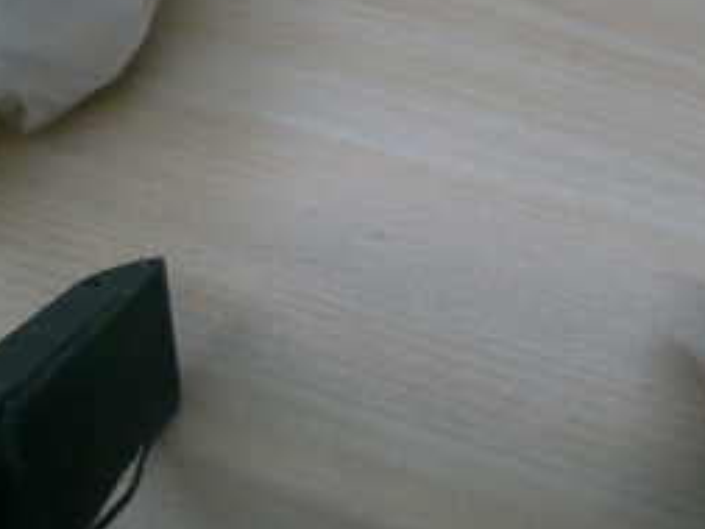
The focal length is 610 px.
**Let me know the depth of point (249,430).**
95 mm

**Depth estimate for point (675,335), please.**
96 mm

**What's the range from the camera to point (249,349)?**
101 mm

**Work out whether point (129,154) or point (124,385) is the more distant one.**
point (129,154)

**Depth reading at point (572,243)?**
105 mm

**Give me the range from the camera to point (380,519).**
88 mm

